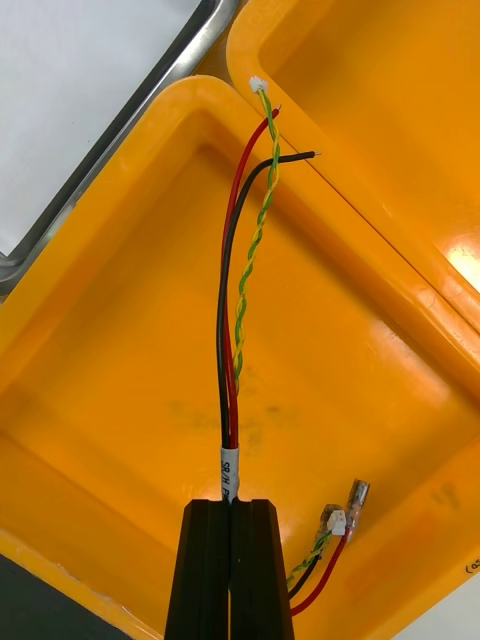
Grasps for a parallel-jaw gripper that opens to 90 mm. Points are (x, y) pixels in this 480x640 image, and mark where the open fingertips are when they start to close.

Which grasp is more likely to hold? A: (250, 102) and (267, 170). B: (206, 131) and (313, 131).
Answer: B

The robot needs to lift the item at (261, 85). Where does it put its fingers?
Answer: [[220, 136], [298, 132]]

